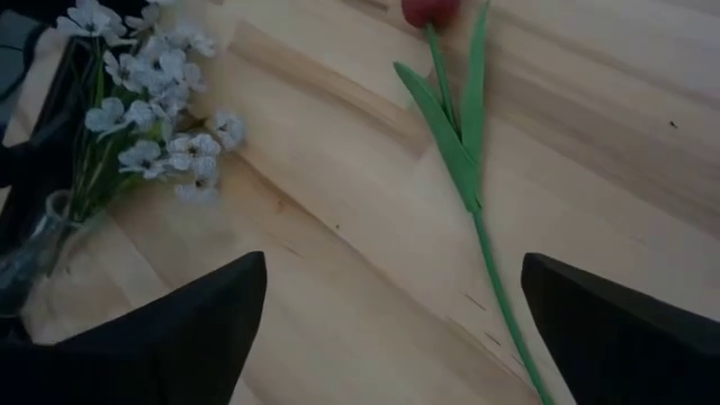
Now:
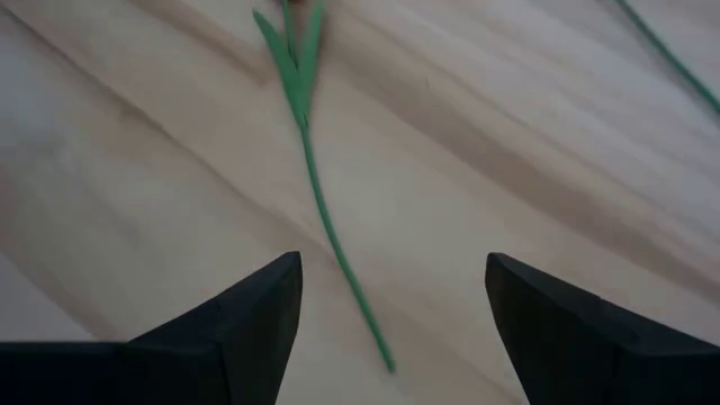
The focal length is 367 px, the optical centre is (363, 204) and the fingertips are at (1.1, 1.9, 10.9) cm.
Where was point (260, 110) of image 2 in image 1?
[419, 189]
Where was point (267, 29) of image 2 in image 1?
[411, 82]
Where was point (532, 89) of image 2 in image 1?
out of view
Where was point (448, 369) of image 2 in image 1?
out of view
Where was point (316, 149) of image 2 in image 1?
[494, 239]
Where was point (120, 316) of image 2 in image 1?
out of view
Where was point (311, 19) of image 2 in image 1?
[470, 53]
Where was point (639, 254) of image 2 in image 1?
out of view
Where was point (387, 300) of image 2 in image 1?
out of view
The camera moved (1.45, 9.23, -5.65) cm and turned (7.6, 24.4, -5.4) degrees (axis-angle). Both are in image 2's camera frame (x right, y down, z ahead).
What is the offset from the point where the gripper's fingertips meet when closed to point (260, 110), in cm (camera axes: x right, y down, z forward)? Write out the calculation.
Same point in image 1: (419, 189)
Lens distortion: small
Corrected for the turn = (419, 189) rotated by (-7.6, -24.4, 5.4) degrees = (258, 237)
Shift in y = 237 - 110 = 127 px
Pixels from centre = 237 - 204 = 33 px
Depth = (focal length * move down - pixels from centre * move ahead) / shift = (367 * 9.23 - 33 * (-5.65)) / 127 = (3387.41 - (-186.45)) / 127 = 3573.86 / 127 = 28.1 cm
Right of the camera = (x - centre x) * depth / focal length = (260 - 363) * 28.1 / 367 = -7.9 cm
Down from the camera = (y - centre y) * depth / focal length = (110 - 204) * 28.1 / 367 = -7.2 cm
From the fingertips = (right, down, depth) - fingertips = (-7.9, -7.2, 28.1) - (1.1, 1.9, 10.9) = (-9.0, -9.1, 17.2) cm
Would the fingertips close on that exact spot? no
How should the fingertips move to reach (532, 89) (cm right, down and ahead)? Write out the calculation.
Same point in image 1: out of view, so can't triangulate
Depth ≈ 27.8 cm
Right of the camera = (x - centre x) * depth / focal length = (532 - 363) * 27.8 / 367 = 12.8 cm
Down from the camera = (y - centre y) * depth / focal length = (89 - 204) * 27.8 / 367 = -8.7 cm
From the fingertips = (right, down, depth) - fingertips = (12.8, -8.7, 27.8) - (1.1, 1.9, 10.9) = (11.7, -10.6, 16.9) cm
Would the fingertips close on that exact spot? no
